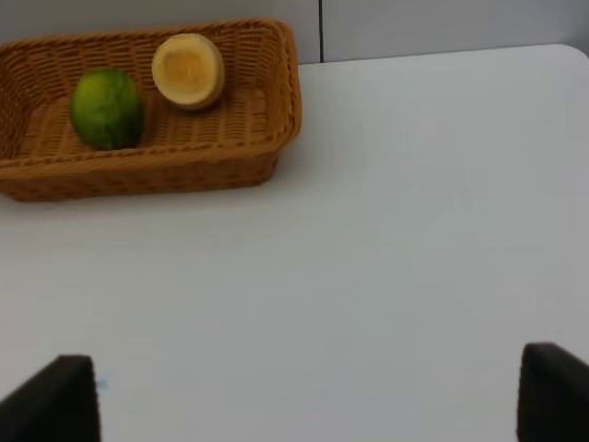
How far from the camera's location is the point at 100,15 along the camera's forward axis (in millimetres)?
614

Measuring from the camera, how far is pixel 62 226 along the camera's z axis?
530 mm

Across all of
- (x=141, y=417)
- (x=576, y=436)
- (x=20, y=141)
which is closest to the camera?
(x=576, y=436)

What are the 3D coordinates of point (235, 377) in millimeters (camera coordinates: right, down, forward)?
(-39, 104, 421)

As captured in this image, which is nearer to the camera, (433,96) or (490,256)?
(490,256)

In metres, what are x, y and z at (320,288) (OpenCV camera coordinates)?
(0.019, 0.050, 0.468)

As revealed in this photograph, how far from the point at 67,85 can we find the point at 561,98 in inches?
18.76

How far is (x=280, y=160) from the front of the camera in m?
0.572

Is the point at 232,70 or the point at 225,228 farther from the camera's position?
the point at 232,70

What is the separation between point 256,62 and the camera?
2.034ft

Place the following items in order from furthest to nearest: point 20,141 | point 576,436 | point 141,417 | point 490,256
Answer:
point 20,141 → point 490,256 → point 141,417 → point 576,436

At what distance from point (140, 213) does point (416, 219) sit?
9.11 inches

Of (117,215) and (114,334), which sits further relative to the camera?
(117,215)

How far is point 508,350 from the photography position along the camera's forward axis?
422mm

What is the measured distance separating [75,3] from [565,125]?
46.9 centimetres

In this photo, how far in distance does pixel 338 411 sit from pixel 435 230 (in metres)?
0.172

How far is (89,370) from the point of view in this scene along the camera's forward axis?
0.116 meters

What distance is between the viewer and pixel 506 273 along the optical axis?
46.6 centimetres

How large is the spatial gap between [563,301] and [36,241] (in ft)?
1.341

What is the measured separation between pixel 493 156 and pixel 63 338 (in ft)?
1.252

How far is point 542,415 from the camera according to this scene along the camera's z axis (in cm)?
10.9

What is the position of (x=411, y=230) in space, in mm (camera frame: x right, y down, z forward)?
(93, 8, 502)

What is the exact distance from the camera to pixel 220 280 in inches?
18.88
